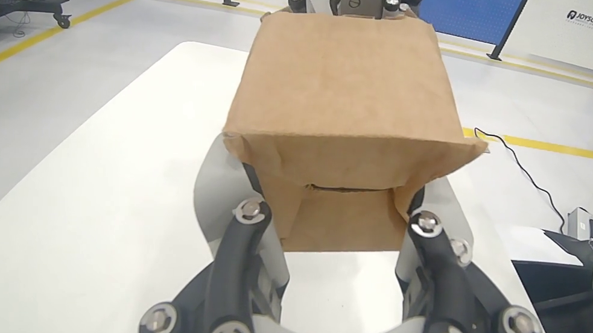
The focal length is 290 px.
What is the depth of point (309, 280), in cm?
29.8
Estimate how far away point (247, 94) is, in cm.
10.0
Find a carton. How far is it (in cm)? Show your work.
Position in the image: (341, 95)
Edge pixels: (222, 132), (462, 132)
Size in the image = 462 - 222 = 240 px
Real size ≈ 7.7 cm
Depth = focal length * real size / size in the image = 290 * 7.7 / 240 = 9.3 cm
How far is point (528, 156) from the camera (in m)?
1.79
